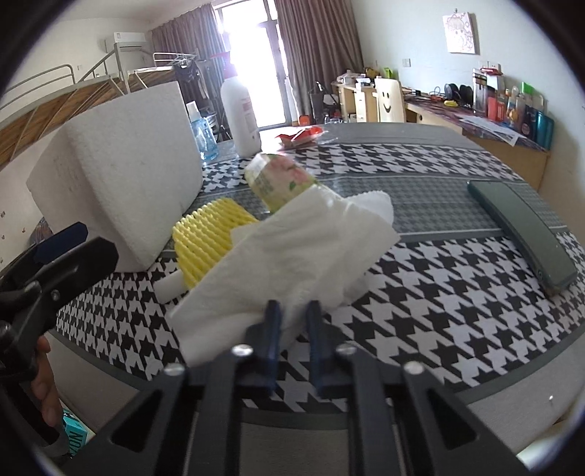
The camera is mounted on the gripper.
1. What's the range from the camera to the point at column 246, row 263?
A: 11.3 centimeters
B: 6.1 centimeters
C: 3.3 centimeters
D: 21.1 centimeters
A
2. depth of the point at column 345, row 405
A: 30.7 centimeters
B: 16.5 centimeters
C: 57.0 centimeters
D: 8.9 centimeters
D
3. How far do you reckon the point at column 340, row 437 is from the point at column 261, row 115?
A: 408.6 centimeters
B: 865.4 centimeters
A
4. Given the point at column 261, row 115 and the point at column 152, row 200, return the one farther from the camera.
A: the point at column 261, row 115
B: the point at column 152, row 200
A
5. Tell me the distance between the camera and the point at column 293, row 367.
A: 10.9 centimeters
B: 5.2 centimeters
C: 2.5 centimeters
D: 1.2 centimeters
A
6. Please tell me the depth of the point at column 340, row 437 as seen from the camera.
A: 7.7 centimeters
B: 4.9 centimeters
A
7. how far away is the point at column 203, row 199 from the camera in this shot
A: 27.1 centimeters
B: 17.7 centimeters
A
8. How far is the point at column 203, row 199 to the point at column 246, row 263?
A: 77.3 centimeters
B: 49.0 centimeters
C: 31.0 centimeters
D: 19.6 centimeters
D
